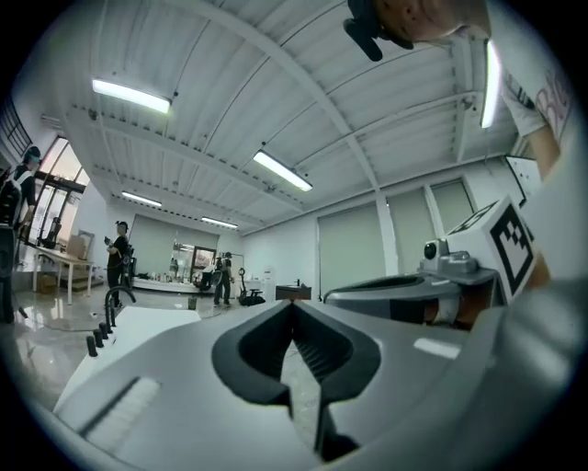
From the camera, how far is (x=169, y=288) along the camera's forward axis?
12.373ft

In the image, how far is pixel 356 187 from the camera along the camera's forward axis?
2707 mm

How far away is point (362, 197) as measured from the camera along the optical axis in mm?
2823

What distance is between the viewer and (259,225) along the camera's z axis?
4.722 m

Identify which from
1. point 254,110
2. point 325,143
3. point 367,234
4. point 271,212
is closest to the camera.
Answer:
point 254,110

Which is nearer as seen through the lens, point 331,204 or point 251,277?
point 331,204

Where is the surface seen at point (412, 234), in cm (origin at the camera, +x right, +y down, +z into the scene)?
(222.8, -4.3, 207.8)

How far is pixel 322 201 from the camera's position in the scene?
326.7 cm

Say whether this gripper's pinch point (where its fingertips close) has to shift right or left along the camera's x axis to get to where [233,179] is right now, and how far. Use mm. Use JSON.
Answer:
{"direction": "left", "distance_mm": 1062}

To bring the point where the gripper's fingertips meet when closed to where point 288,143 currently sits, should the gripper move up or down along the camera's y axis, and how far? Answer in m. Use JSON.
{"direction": "up", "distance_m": 1.419}

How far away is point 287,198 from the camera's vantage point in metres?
3.220

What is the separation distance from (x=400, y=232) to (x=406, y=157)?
53.12 inches

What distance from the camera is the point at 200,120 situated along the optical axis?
1.330 meters

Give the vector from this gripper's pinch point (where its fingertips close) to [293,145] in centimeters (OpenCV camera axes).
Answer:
(2.0, -140.6, 174.6)

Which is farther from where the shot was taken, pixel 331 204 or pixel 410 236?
pixel 331 204

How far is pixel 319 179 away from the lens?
2.625 m

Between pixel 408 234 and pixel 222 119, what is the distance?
11.441 feet

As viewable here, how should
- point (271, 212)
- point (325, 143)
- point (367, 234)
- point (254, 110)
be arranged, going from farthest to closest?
1. point (271, 212)
2. point (367, 234)
3. point (325, 143)
4. point (254, 110)

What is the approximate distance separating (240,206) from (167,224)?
3.017 meters

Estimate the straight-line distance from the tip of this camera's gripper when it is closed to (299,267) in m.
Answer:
3.612

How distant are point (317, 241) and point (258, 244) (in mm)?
2447

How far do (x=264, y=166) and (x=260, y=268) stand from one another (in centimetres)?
342.0

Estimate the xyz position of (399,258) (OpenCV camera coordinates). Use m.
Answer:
(1.977, 0.415, 2.168)

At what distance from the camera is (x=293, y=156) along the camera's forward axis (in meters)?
2.069

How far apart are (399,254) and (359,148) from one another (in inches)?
76.89

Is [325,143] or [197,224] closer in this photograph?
[325,143]

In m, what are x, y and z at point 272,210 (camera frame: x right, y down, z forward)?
(-0.563, -0.766, 3.984)
